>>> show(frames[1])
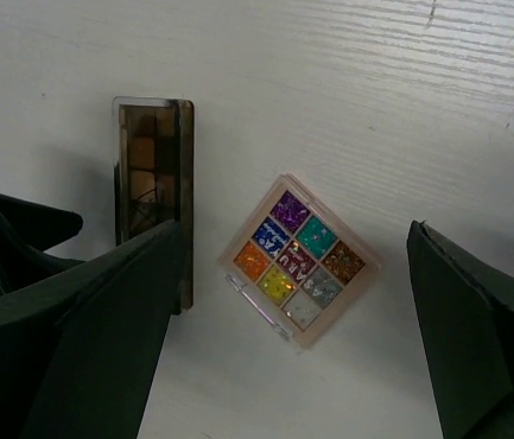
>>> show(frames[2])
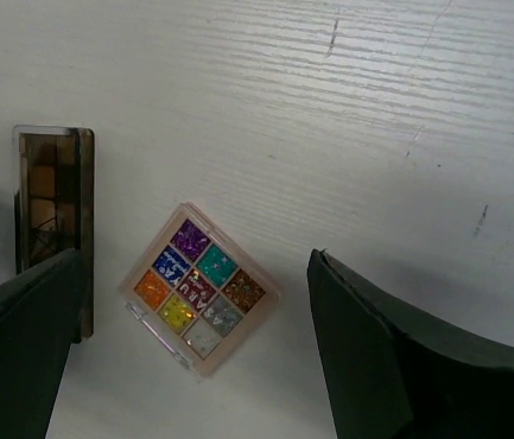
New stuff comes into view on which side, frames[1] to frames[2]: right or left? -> right
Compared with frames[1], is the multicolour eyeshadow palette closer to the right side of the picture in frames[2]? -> no
